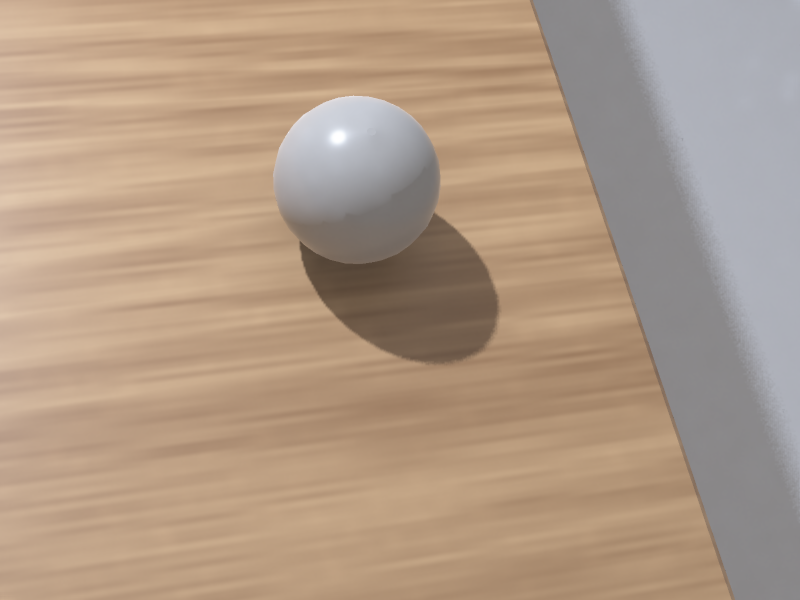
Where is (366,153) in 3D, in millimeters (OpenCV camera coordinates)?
(-8, -36, 378)

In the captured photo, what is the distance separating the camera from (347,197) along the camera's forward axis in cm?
37.8

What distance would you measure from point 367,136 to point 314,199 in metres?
0.02

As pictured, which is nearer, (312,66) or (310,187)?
(310,187)

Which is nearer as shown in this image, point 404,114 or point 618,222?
point 404,114

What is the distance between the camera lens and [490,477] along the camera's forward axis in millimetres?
388

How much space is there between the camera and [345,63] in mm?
444

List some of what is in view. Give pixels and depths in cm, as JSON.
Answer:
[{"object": "ball", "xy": [357, 179], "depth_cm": 37.7}]

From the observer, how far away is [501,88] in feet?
1.48

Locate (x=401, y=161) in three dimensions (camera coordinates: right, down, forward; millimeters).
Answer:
(0, -34, 381)

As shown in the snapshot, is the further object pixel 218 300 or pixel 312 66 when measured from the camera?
pixel 312 66

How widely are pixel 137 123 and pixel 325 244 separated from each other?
0.230 ft

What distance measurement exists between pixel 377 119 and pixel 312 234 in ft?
0.11

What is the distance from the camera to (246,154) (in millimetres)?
422

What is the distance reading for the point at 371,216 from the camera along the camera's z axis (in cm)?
38.0

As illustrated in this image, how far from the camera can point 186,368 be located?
1.270ft

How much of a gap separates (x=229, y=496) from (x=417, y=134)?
10.0 cm

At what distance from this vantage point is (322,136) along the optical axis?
1.250 ft
